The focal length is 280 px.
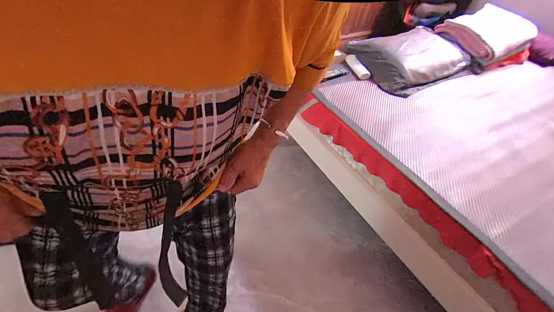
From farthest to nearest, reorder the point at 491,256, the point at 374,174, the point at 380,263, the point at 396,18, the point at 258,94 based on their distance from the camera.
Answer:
the point at 396,18, the point at 380,263, the point at 374,174, the point at 491,256, the point at 258,94

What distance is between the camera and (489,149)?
40.21 inches

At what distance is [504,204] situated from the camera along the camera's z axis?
0.824m

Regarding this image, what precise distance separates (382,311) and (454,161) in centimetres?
63.7

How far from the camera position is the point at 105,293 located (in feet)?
1.988

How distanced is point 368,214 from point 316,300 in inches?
17.44

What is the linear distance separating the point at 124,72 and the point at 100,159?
8.3 centimetres

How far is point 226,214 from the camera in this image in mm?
601

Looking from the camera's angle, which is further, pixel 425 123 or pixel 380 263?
pixel 425 123

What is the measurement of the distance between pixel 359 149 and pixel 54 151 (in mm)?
1015

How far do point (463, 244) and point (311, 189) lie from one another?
0.735 meters

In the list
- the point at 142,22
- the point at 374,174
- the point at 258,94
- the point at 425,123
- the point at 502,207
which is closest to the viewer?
the point at 142,22

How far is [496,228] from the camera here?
0.759 meters

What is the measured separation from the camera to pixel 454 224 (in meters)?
0.816

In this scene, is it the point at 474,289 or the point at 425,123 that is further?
the point at 425,123

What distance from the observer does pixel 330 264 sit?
129.1 cm

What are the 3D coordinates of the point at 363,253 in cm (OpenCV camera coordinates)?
(37.9, 43.1, 124.8)

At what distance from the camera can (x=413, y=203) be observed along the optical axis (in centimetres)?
92.4

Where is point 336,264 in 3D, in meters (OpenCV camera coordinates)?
(0.267, 0.491, 1.283)

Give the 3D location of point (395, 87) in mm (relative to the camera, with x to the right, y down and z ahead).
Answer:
(502, -289, 1196)

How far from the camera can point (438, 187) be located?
1.031m

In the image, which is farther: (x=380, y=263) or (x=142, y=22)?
(x=380, y=263)

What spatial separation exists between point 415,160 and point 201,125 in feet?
3.760
